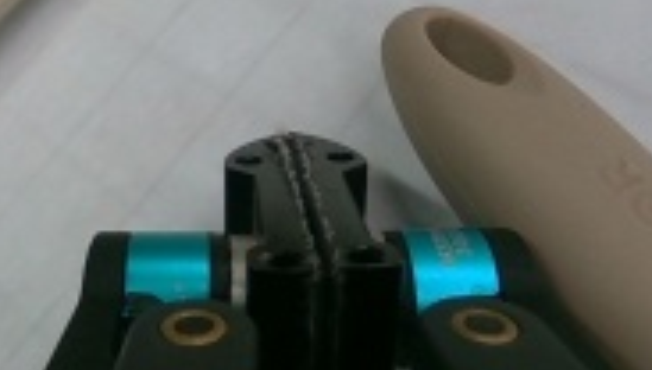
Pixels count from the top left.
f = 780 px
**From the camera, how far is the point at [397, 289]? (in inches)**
3.0in

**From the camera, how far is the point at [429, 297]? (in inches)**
3.1in

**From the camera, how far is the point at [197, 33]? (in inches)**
5.1in

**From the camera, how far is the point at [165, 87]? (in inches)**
5.0in

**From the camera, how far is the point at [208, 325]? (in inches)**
2.7in

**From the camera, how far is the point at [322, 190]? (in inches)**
3.4in

